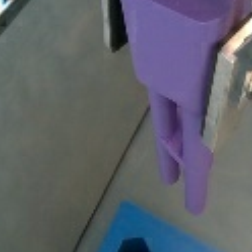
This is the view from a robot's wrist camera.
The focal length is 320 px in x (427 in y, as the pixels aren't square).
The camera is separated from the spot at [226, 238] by 40 centimeters.
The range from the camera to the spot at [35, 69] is 43 centimeters.
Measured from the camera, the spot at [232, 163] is 45 centimeters away.
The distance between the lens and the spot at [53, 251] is 41 centimeters.
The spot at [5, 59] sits 41 centimeters from the camera.
